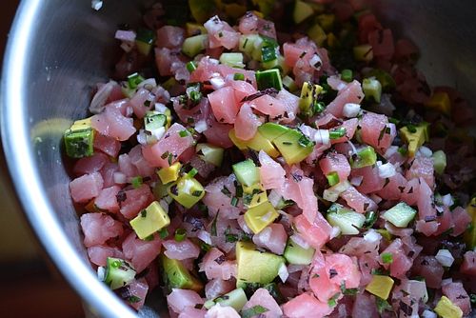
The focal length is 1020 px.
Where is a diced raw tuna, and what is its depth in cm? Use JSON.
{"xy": [168, 147], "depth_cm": 31.2}
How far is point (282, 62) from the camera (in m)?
0.339
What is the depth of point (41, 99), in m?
0.305
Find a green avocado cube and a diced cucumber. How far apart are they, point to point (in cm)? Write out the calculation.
Green avocado cube: pixel (255, 265), depth ≈ 30.5 cm
Diced cucumber: pixel (229, 300), depth ≈ 30.1 cm
Difference in the image plane ≈ 1.3 cm
Depth difference = 30.5 − 30.1 = 0.4 cm
Straight-line distance = √(difference in the image plane² + depth difference²) = √(1.3² + 0.4²) = 1.4 cm
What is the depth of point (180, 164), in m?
0.316
